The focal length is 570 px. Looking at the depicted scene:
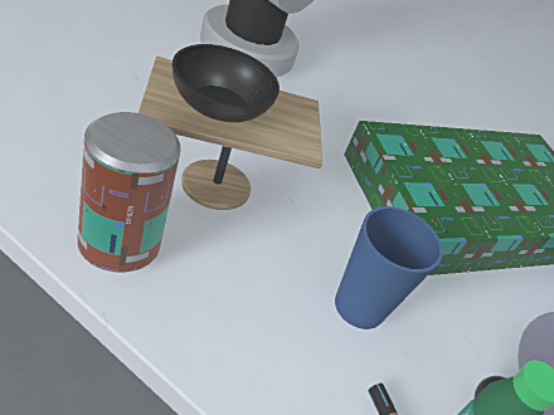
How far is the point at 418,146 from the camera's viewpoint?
2.181 ft

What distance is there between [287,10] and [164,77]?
25.1cm

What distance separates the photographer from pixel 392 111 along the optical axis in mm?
815

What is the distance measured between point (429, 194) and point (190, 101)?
0.896ft

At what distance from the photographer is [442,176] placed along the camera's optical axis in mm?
635

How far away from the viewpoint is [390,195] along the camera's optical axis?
60.8 centimetres

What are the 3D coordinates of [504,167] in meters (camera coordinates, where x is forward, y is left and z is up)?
(0.688, -0.286, 0.051)

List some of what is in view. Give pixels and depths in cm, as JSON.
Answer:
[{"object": "bowl", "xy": [224, 82], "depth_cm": 54.5}, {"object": "cup", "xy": [378, 276], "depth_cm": 46.1}, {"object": "box", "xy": [481, 194], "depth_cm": 63.2}]

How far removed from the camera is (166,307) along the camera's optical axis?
0.48 meters

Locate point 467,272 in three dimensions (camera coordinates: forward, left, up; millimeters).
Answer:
(615, -214, -72)

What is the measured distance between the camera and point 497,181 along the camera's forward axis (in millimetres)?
661

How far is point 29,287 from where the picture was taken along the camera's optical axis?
52.54 inches

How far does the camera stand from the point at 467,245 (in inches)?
22.46
